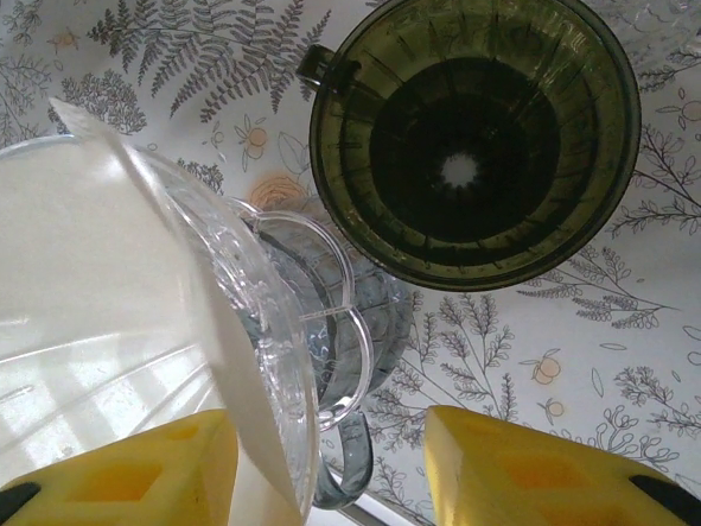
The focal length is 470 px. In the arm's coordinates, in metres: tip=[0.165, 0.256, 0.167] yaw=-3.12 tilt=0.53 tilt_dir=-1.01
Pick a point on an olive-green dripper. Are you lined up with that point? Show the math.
Olive-green dripper: at (476, 121)
Spot straight below the gripper: (413, 323)
Gap right in the picture ≈ 0.033 m
Gap up in the picture ≈ 0.095 m
Picture right, in the arm's axes = (cos(yaw), sin(yaw)) = (cos(-3.12), sin(-3.12)) = (-1.000, -0.022)
Picture up, in the arm's axes = (-sin(yaw), cos(yaw)) = (0.022, -1.000)
Move = gap right × picture right + gap up × picture up = 0.033 × (-1.000, -0.022) + 0.095 × (0.022, -1.000) = (-0.031, -0.096) m
New position = tip + move = (0.165, 0.256) + (-0.031, -0.096) = (0.134, 0.160) m
Distance to move = √((-0.031)² + (-0.096)²) = 0.101 m
Lined up (within 0.02 m)? 0.101 ≥ 0.02, so no
